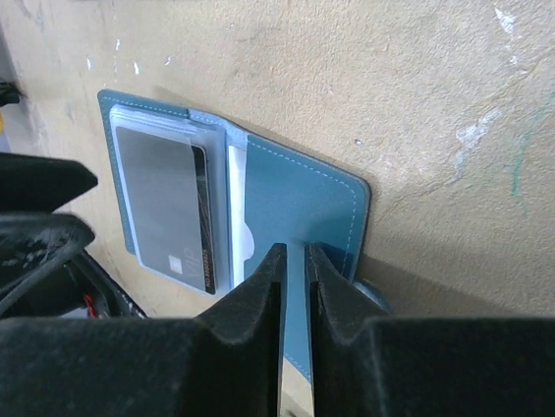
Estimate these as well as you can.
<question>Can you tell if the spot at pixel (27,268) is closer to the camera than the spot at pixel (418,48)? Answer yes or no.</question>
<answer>No</answer>
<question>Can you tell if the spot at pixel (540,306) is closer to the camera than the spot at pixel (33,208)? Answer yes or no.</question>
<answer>Yes</answer>
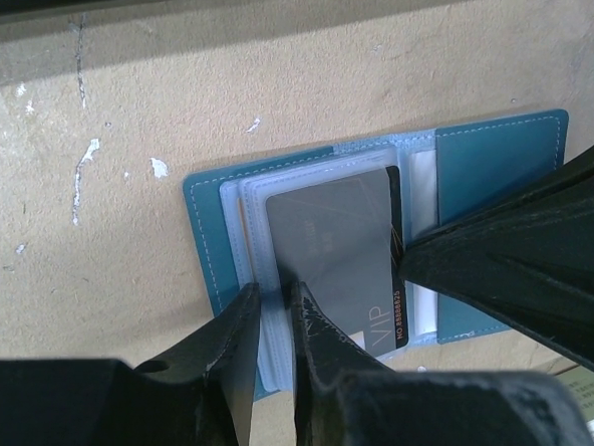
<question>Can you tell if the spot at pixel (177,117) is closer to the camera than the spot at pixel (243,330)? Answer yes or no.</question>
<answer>No</answer>
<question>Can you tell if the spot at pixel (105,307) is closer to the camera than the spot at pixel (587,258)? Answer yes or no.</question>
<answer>No</answer>
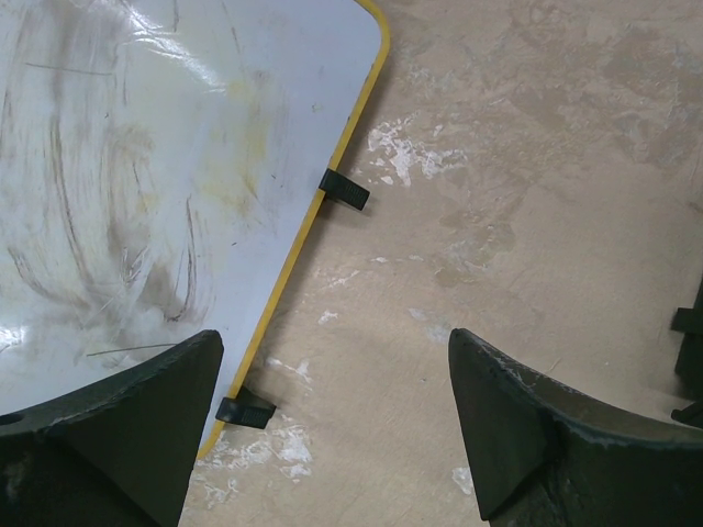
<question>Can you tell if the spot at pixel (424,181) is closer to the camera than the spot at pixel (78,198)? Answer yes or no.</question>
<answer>No</answer>
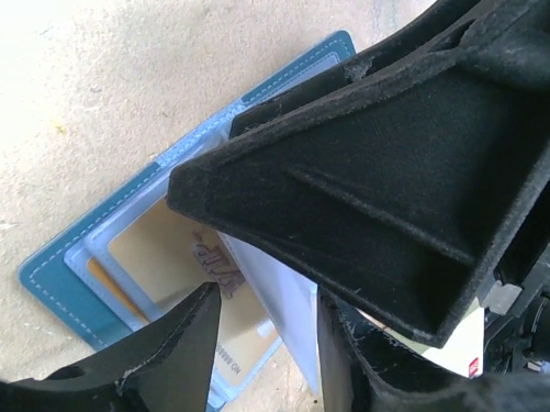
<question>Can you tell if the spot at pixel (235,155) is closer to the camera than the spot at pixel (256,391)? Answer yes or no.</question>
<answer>Yes</answer>
